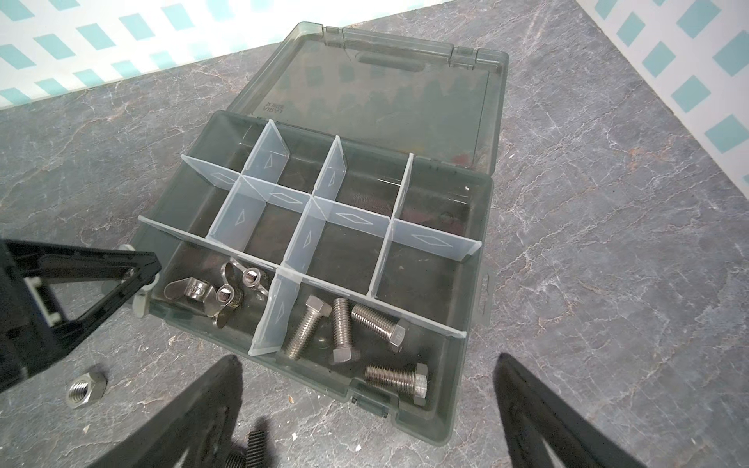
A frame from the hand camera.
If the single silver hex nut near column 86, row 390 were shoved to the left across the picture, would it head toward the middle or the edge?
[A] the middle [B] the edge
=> [B]
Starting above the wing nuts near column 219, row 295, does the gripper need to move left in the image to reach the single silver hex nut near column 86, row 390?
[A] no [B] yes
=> [B]
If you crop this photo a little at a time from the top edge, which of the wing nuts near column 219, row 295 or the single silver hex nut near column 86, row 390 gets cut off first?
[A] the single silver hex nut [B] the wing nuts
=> [B]
